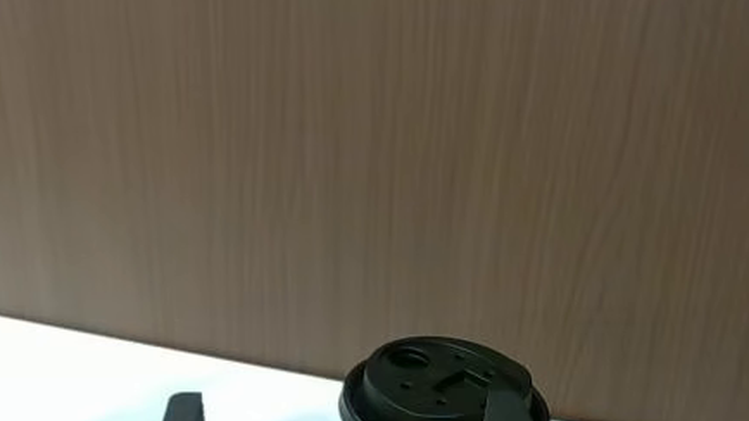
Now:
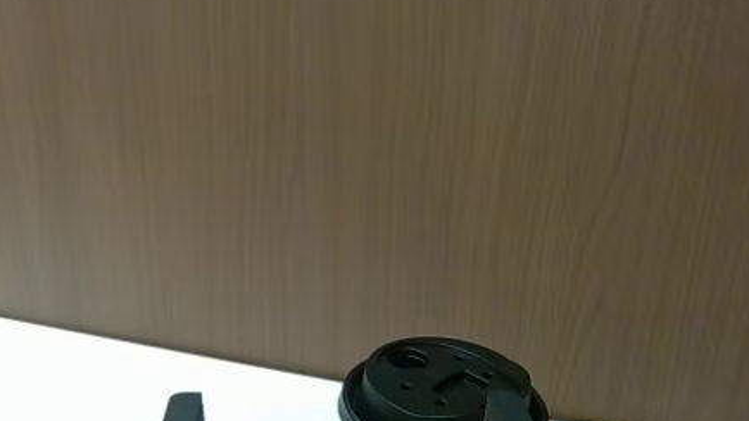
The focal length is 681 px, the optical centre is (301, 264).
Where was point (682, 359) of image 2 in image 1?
[683, 359]
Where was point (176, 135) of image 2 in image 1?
[177, 134]
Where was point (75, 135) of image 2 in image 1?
[75, 134]
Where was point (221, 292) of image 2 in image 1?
[221, 291]
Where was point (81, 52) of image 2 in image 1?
[82, 51]
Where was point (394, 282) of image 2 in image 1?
[394, 281]
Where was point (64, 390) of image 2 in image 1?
[64, 390]
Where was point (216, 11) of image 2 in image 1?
[216, 9]
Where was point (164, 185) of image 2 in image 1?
[164, 184]
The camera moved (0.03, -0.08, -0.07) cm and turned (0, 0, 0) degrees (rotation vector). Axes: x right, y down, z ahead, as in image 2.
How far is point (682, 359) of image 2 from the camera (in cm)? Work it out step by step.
Match in image 1: (683, 359)
Lens distortion: small
Corrected for the turn = (683, 359) rotated by (0, 0, 0) degrees = (683, 359)
Shift in x = 683 - 682 = 1 px, too small to triangulate
Depth by eye ≈ 41.4 cm
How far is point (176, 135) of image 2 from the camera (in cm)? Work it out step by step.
Match in image 1: (177, 134)
Lens distortion: small
Corrected for the turn = (177, 134) rotated by (0, 0, 0) degrees = (177, 134)
Shift in x = 177 - 176 = 1 px, too small to triangulate
Depth by eye ≈ 46.6 cm
